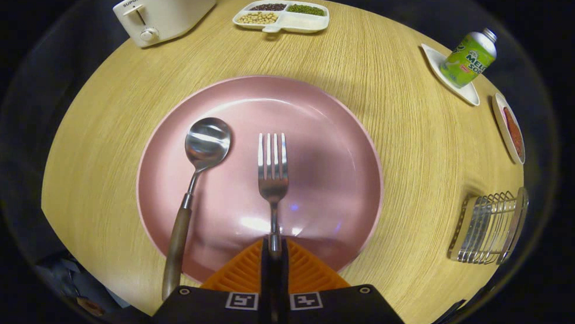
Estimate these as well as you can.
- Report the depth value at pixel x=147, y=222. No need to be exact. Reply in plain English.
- Looking through the camera, pixel x=147, y=222 is about 13 cm away.
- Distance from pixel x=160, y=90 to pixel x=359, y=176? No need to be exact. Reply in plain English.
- The distance of pixel x=359, y=176 from pixel x=160, y=90 is about 27 cm.
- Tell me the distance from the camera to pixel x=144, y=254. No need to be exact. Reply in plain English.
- The camera sees pixel x=144, y=254 at a depth of 14 cm.
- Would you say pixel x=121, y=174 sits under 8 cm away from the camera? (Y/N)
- N.
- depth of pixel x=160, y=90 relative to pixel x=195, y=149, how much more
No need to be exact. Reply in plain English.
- The range offset of pixel x=160, y=90 beyond pixel x=195, y=149 is 4 cm.
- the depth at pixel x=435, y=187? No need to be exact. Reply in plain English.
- Seen from the camera, pixel x=435, y=187 lies at a depth of 17 cm.
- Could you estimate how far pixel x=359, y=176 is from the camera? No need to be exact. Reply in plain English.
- The image puts pixel x=359, y=176 at a depth of 16 cm.
